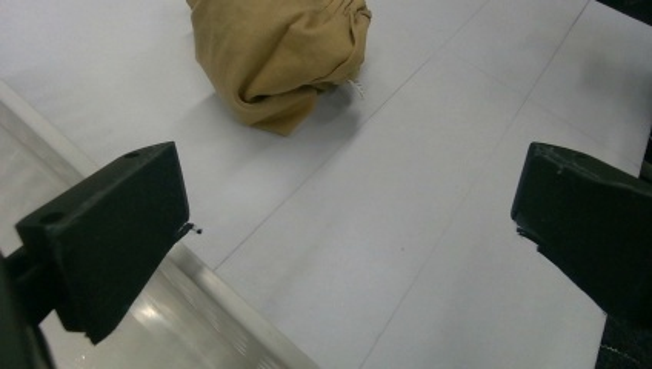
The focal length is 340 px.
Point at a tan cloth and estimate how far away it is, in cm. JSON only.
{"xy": [279, 49], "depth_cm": 18.6}
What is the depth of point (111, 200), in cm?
6.2
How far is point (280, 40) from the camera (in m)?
0.18
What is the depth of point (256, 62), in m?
0.18
